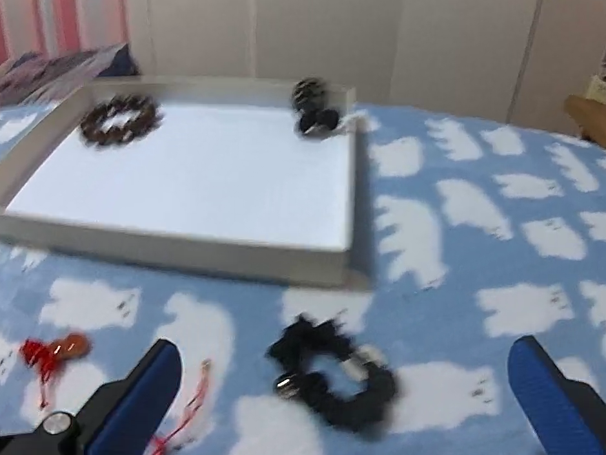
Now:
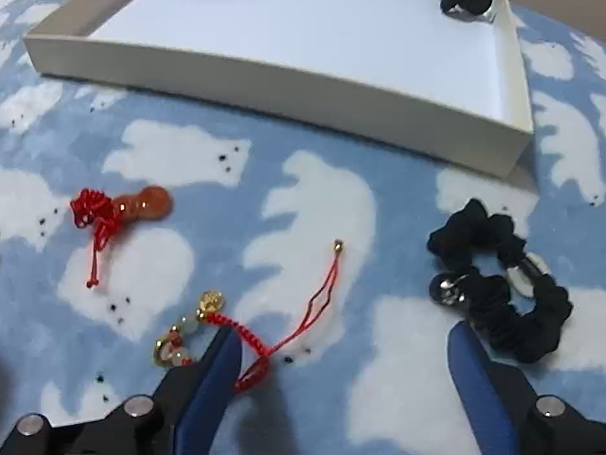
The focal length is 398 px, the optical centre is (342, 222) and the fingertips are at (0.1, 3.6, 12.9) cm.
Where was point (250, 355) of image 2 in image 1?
[151, 445]
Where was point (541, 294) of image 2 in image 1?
[370, 377]
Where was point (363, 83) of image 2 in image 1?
[213, 240]
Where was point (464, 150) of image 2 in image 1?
[300, 273]
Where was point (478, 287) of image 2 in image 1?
[304, 383]
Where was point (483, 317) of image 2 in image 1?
[316, 403]
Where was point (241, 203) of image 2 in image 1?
[137, 339]
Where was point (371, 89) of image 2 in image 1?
[219, 244]
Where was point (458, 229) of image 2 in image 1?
[291, 340]
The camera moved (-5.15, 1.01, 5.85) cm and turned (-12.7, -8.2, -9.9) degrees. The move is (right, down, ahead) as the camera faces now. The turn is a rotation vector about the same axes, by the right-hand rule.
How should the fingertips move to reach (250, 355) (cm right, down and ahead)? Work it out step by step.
In image 1: (151, 445)
Lens distortion: too large to triangulate
Depth ~ 13.5 cm
Right of the camera ~ -3.3 cm
Down from the camera ~ 4.7 cm
From the fingertips = (right, down, depth) - fingertips = (-3.3, 4.7, 13.5) - (0.1, 3.6, 12.9) = (-3.4, 1.1, 0.6) cm
Between the fingers? maybe
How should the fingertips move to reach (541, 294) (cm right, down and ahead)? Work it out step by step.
In image 1: (370, 377)
Lens distortion: too large to triangulate
Depth ~ 15.1 cm
Right of the camera ~ 8.4 cm
Down from the camera ~ 3.0 cm
From the fingertips = (right, down, depth) - fingertips = (8.4, 3.0, 15.1) - (0.1, 3.6, 12.9) = (8.3, -0.6, 2.2) cm
Between the fingers? no
